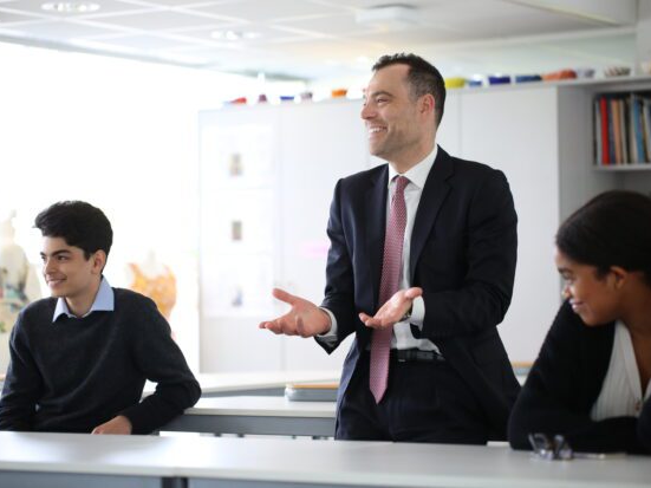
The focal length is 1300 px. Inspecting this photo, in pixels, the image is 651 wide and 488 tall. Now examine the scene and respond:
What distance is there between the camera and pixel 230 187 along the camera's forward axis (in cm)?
865

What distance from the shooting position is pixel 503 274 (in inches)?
125

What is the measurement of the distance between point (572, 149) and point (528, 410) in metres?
4.96

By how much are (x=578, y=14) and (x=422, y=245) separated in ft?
14.9

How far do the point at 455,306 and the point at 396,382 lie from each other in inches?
10.7

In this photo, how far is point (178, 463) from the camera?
2696mm

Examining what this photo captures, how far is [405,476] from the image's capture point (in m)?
2.42

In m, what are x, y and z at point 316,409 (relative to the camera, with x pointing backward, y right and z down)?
(-4.13, -0.03, 0.52)

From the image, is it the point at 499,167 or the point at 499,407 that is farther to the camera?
the point at 499,167

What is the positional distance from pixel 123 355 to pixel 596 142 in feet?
14.6

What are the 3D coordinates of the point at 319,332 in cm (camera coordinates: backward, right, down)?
(-322, -1, 22)

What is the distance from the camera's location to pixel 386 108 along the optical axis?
333cm

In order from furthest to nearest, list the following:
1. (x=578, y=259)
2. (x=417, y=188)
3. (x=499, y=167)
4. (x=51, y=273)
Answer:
(x=499, y=167) > (x=51, y=273) > (x=417, y=188) > (x=578, y=259)

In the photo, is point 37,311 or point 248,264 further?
point 248,264

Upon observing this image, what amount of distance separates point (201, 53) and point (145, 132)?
0.70m

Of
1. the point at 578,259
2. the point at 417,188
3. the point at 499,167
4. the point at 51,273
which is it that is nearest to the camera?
the point at 578,259

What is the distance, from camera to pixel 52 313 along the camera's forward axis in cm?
392

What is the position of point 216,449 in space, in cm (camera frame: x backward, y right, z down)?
(-291, -24, 46)

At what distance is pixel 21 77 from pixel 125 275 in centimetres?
135

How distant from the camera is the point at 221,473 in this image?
8.48 ft

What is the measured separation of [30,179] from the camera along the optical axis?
790cm

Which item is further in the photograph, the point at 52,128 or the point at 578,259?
the point at 52,128

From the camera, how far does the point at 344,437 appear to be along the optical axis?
10.8ft
